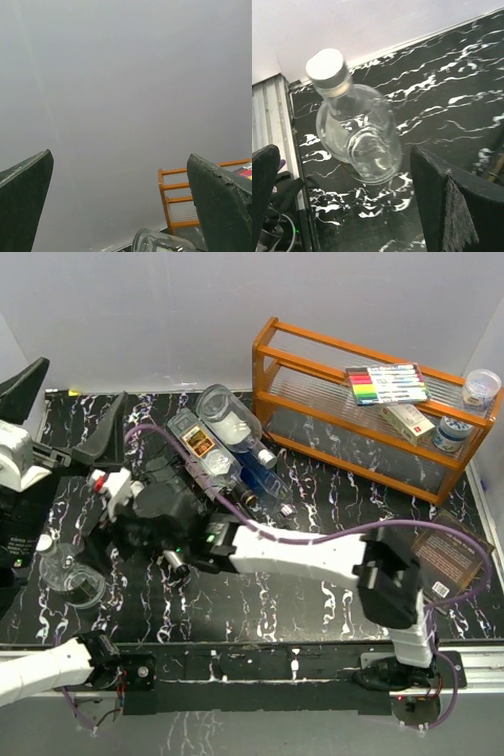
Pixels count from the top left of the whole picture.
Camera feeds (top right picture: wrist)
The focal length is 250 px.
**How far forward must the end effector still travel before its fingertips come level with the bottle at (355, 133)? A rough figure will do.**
Roughly 0.08 m.

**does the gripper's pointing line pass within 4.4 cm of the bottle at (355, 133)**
No

